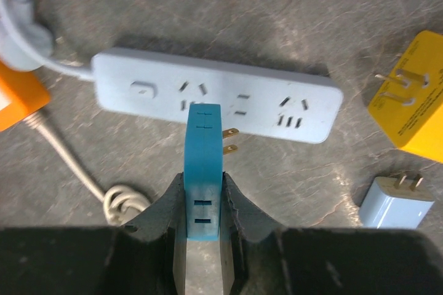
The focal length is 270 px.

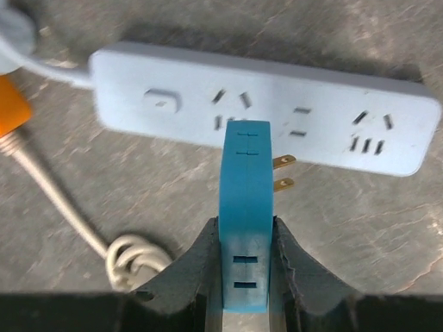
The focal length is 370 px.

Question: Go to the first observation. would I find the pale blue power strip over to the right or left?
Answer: right

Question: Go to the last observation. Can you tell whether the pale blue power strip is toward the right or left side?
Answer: right

